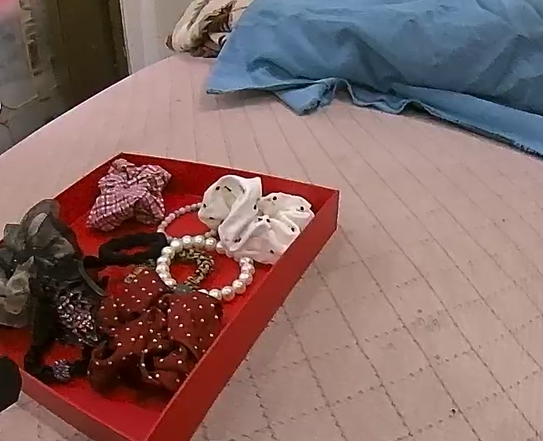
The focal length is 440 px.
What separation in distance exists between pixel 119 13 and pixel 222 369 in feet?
3.995

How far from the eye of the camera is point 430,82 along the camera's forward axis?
1.858 ft

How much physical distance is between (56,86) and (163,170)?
88.2 centimetres

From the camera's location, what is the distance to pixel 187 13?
903 mm

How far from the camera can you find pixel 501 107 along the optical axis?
1.695 ft

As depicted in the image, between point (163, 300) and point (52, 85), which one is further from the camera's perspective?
point (52, 85)

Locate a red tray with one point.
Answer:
(89, 414)

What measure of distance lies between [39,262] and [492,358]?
30.9cm

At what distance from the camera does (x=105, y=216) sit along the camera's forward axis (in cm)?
35.3

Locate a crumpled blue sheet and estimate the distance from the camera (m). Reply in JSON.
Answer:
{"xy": [520, 51], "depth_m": 0.478}

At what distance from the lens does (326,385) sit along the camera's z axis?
0.228m

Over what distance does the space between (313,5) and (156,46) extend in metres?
0.769

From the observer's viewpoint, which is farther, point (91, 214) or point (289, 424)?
point (91, 214)

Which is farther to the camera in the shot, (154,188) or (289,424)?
(154,188)

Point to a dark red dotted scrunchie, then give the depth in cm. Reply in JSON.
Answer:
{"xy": [155, 331], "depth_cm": 22.7}

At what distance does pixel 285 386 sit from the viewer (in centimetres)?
22.9

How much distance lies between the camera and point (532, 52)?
470 millimetres

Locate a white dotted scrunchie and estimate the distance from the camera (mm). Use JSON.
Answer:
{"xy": [254, 216], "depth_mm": 301}

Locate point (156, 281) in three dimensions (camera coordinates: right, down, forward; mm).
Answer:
(-69, 33, 257)

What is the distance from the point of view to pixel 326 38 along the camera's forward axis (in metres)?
0.610

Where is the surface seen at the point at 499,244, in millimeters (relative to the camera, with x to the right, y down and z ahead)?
(184, 14, 325)
